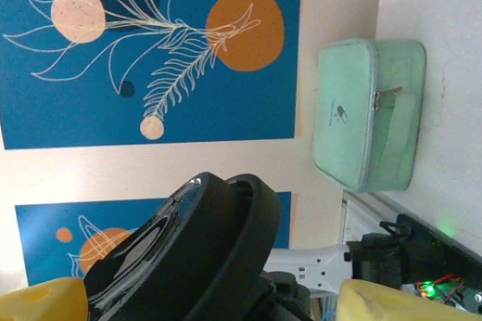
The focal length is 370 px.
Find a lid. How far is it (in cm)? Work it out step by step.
Location: (348, 64)
Opposite edges: (340, 184), (349, 41)
Size in the image = √((349 - 340)² + (184 - 41)²) = 143 px
Real size ≈ 24.8 cm
Depth = focal length · real size / size in the image = 370 · 24.8 / 143 = 64.2 cm
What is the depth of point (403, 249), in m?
0.51
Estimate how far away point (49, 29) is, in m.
0.70
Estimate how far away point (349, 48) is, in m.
0.60
